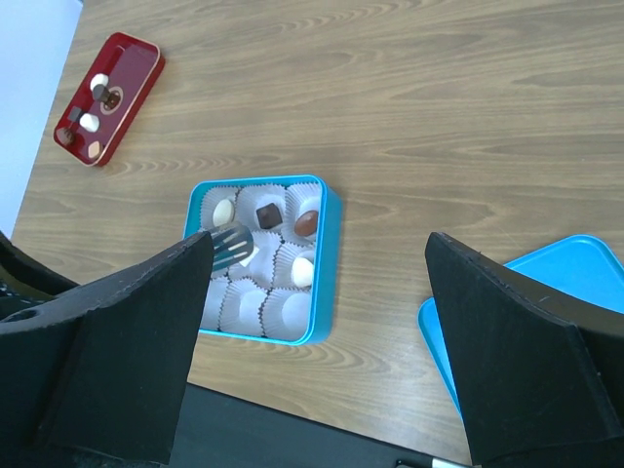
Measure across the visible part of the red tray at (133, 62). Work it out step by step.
True span ≈ 24.2 cm
Opposite edges: (75, 156), (142, 40)
Apparent span = √((142 − 75)² + (156 − 40)²) = 134 px
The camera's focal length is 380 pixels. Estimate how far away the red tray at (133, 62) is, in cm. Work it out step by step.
Distance from the camera = focal length × true span ÷ apparent span = 380 × 24.2 ÷ 134 = 68.6 cm
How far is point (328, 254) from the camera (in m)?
0.424
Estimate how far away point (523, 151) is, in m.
0.395
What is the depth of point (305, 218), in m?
0.454
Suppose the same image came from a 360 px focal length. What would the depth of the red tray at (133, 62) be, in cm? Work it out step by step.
Distance from the camera = focal length × true span ÷ apparent span = 360 × 24.2 ÷ 134 = 65.0 cm
